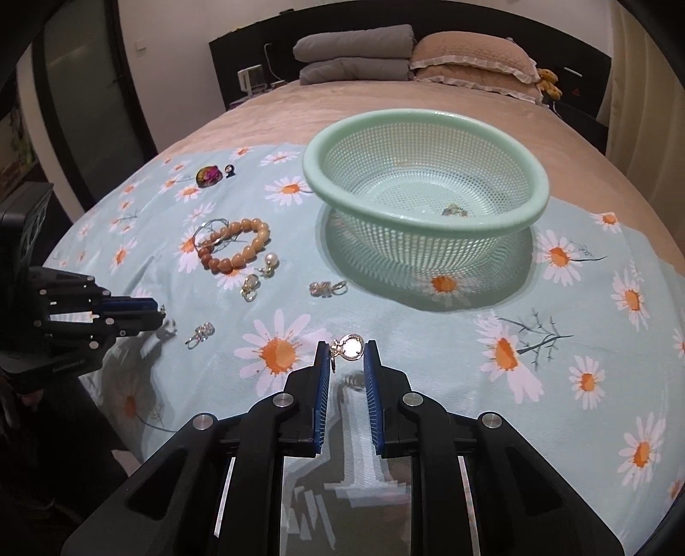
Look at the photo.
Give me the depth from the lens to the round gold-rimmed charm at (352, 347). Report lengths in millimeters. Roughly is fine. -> 122 millimeters
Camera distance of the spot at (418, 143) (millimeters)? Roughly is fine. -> 270 millimeters
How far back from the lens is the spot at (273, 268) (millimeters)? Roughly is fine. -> 221 millimeters
